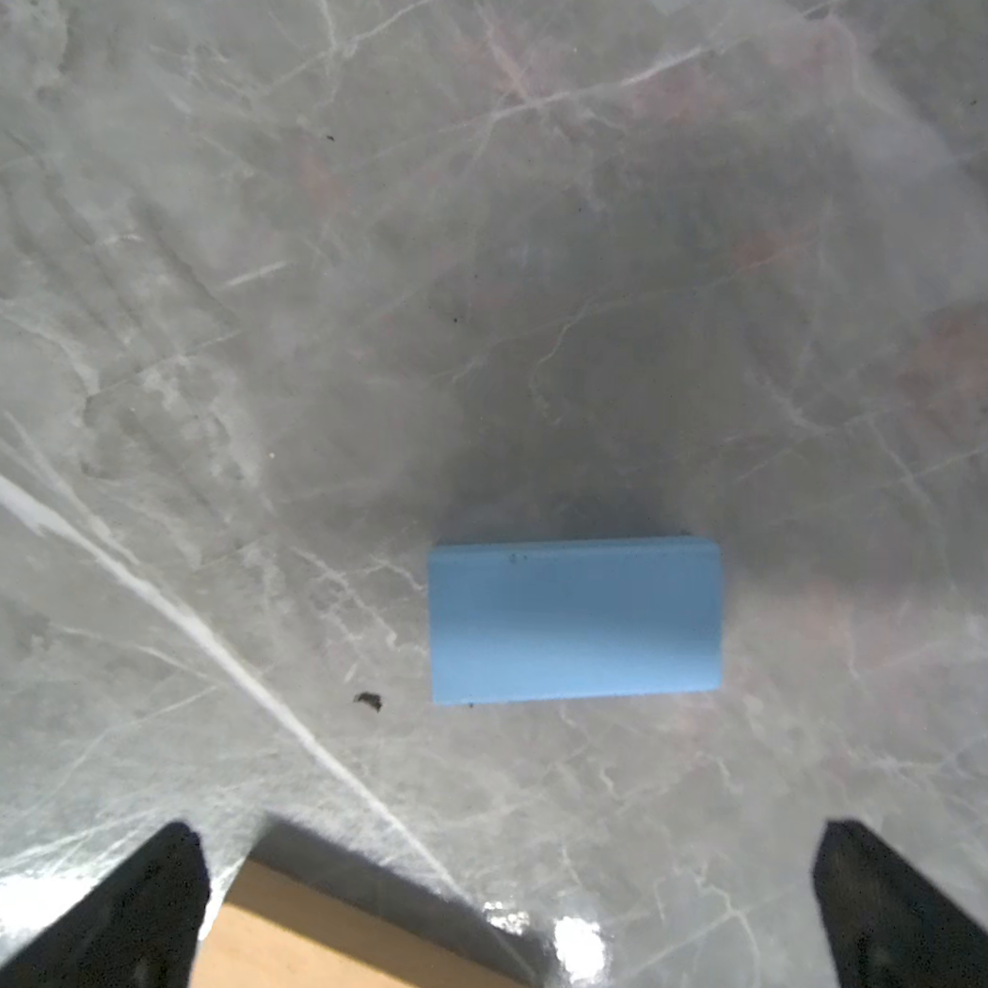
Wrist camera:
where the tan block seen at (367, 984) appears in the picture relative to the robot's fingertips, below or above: below
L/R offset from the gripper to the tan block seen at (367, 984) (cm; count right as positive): -3
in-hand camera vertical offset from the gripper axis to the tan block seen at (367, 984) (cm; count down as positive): 6
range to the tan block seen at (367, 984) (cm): 13
